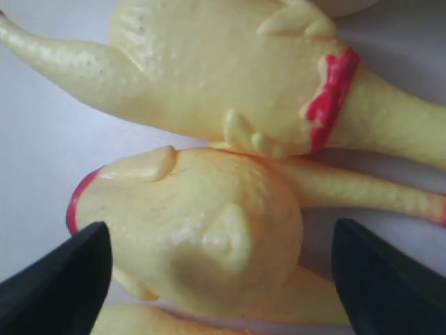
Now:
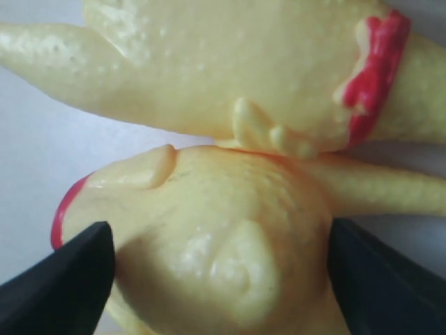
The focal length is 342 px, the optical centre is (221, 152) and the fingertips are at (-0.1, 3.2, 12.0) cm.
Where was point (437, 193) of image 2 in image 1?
[380, 191]
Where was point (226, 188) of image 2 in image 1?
[217, 180]
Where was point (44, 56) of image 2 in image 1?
[78, 68]
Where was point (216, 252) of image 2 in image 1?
[207, 226]
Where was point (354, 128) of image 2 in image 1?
[314, 137]
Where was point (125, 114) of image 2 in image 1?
[139, 117]
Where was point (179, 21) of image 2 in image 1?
[187, 48]
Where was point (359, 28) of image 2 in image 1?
[320, 62]
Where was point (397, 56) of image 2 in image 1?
[346, 85]
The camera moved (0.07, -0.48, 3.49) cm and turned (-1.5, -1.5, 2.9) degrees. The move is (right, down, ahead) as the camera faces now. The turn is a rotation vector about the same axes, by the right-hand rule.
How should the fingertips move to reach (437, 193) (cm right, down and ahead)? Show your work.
In image 1: (380, 191)
Lens distortion: small
Corrected for the turn = (380, 191) rotated by (1.5, 1.5, -2.9) degrees = (392, 174)
Disparity in x = 392 − 437 = -45 px
Pixels from centre = 392 − 221 = 171 px
Depth = (focal length × move right − pixels from centre × move ahead) / disparity = (342 × 0.07 − 171 × 3.49) / (-45) = (23.94 − 596.79) / (-45) = -572.85 / (-45) = 12.7 cm
Right of the camera = (x − centre x) × depth / focal length = (437 − 221) × 12.7 / 342 = 8.0 cm
Down from the camera = (y − centre y) × depth / focal length = (193 − 152) × 12.7 / 342 = 1.5 cm
Offset = (right, down, depth) − fingertips = (8.0, 1.5, 12.7) − (-0.1, 3.2, 12.0) = (8.1, -1.7, 0.7) cm
Between the fingers? no
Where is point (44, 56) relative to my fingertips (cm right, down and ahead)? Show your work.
In image 1: (78, 68)
Lens distortion: small
Corrected for the turn = (78, 68) rotated by (1.5, 1.5, -2.9) degrees = (83, 67)
Disparity in x = 83 − 44 = 39 px
Pixels from centre = 83 − 221 = -138 px
Depth = (focal length × move right − pixels from centre × move ahead) / disparity = (342 × 0.07 − (-138) × 3.49) / 39 = (23.94 − (-481.62)) / 39 = 505.56 / 39 = 13.0 cm
Right of the camera = (x − centre x) × depth / focal length = (44 − 221) × 13.0 / 342 = -6.7 cm
Down from the camera = (y − centre y) × depth / focal length = (56 − 152) × 13.0 / 342 = -3.6 cm
Offset = (right, down, depth) − fingertips = (-6.7, -3.6, 13.0) − (-0.1, 3.2, 12.0) = (-6.6, -6.8, 1.0) cm
Between the fingers? no
